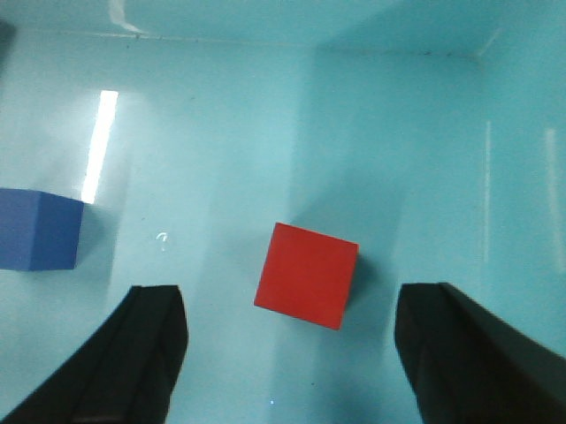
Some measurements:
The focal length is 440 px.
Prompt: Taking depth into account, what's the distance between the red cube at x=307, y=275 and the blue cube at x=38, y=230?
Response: Estimated: 11.8cm.

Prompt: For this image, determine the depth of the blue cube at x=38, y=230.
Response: The depth is 19.2cm.

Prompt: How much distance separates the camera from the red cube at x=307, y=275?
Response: Roughly 17.7cm from the viewpoint.

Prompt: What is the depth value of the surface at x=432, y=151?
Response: Looks like 22.6cm.

